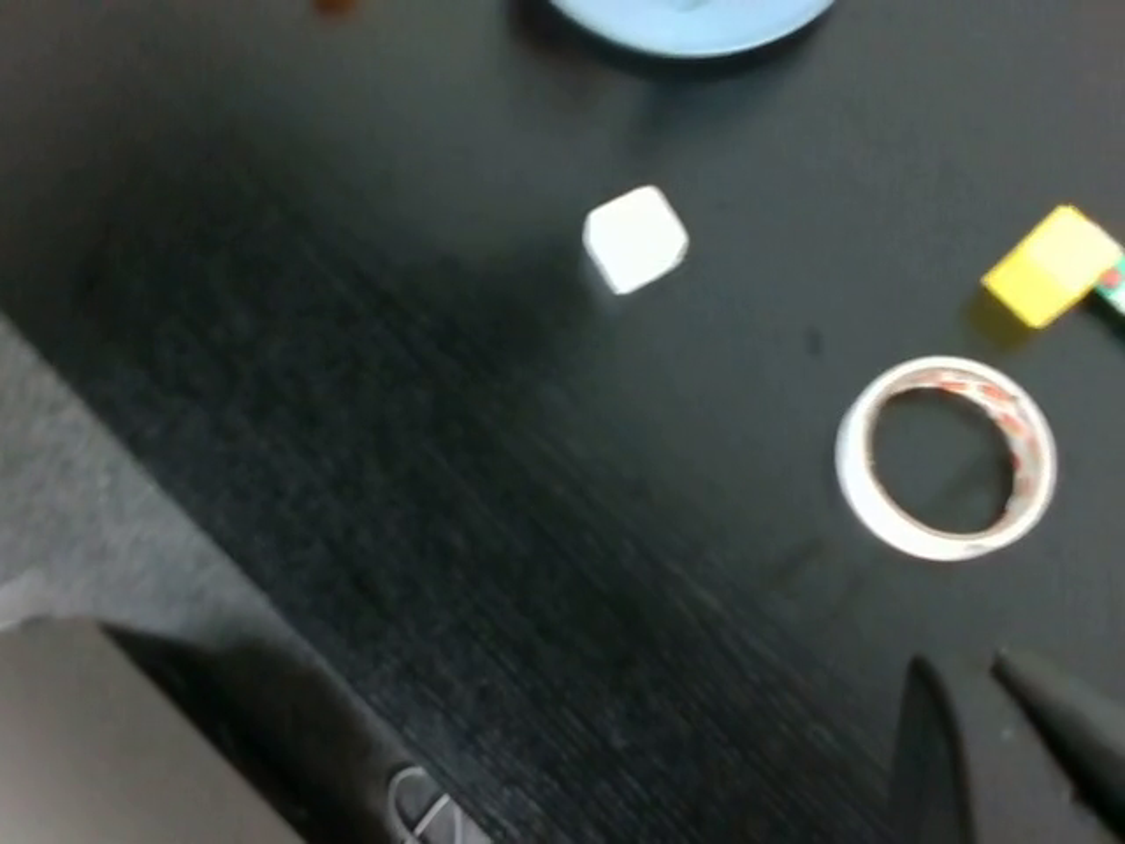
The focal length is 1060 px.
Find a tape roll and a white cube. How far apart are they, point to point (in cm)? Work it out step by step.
Tape roll: at (958, 377), depth ~ 49.9 cm
White cube: at (635, 236), depth ~ 49.8 cm
Gap in the image plane ~ 16.5 cm
Depth gap = 49.9 - 49.8 = 0.1 cm
Straight-line distance = sqrt(gap in the image plane**2 + depth gap**2) = sqrt(16.5**2 + 0.1**2) = 16.5 cm
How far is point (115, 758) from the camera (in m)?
0.825
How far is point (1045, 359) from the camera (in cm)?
52.0
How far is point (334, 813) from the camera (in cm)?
103.4
